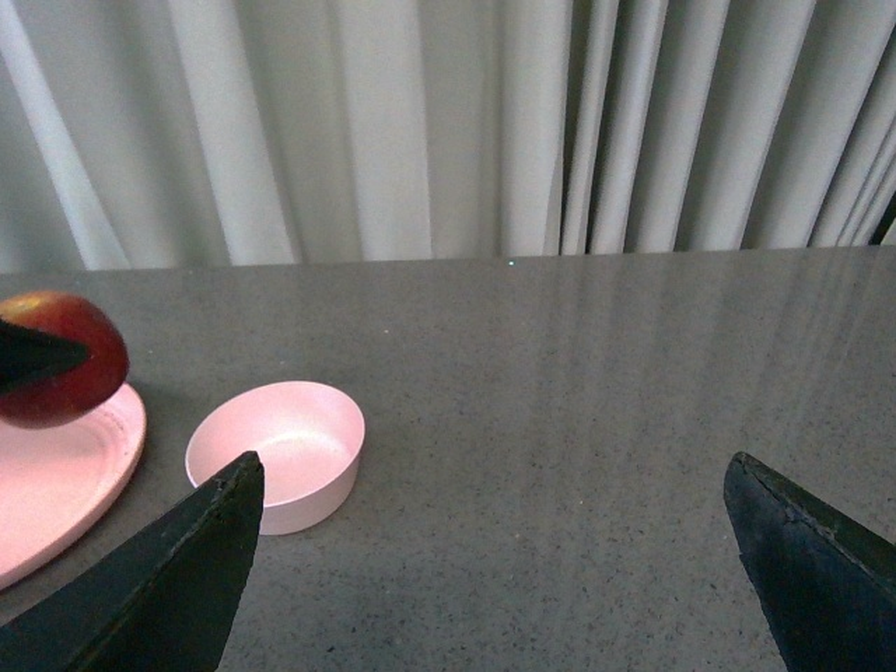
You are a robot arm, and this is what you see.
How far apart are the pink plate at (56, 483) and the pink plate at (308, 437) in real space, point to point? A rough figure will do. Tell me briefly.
I'd say 182 mm.
